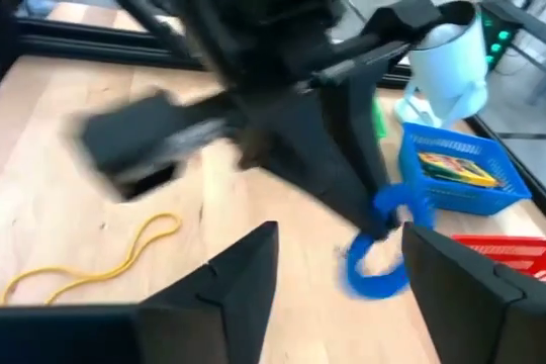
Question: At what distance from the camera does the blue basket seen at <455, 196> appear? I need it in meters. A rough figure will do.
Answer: 0.41

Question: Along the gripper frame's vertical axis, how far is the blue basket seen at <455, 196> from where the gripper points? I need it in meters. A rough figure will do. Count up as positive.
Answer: -0.11

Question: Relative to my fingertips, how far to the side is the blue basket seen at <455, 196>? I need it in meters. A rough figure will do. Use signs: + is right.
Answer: +0.17

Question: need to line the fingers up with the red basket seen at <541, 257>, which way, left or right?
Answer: right

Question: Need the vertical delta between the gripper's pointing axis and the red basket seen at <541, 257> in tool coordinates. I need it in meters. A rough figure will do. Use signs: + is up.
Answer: -0.16

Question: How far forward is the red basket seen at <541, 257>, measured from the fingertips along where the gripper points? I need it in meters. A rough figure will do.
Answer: 0.22

